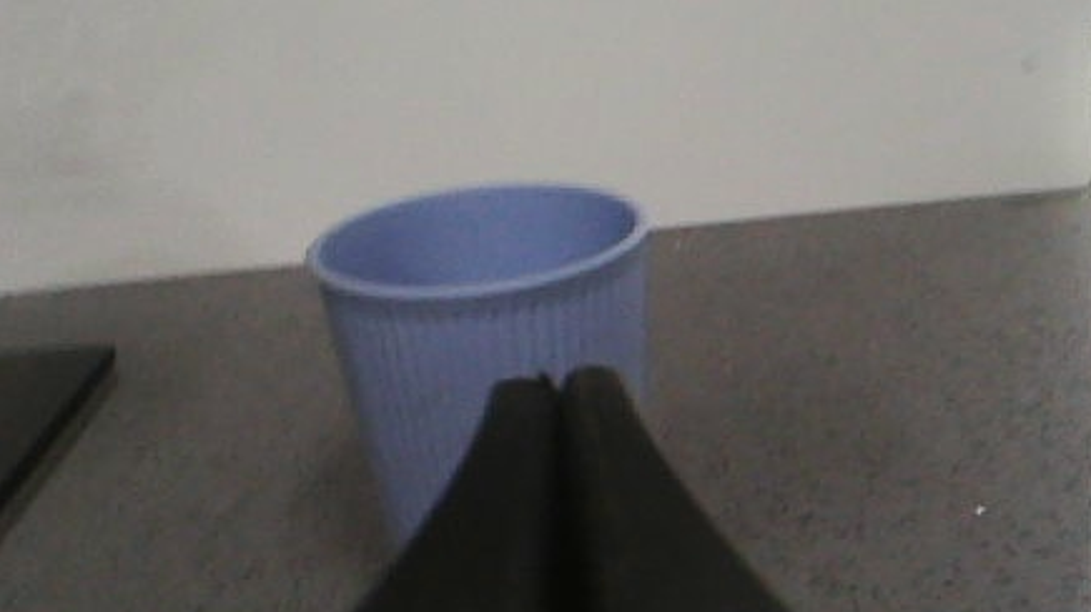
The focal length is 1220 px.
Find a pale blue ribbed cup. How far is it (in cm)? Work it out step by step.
Location: (462, 309)
Edge pixels: (349, 386), (644, 296)
Span in pixels = √((644 - 349)² + (386 - 296)²) = 308 px
Real span ≈ 7.2 cm
Distance from the camera = focal length × real span / span in pixels = 1220 × 7.2 / 308 = 28.5 cm
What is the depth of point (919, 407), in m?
0.415
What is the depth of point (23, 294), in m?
0.596
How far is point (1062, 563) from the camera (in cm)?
32.5
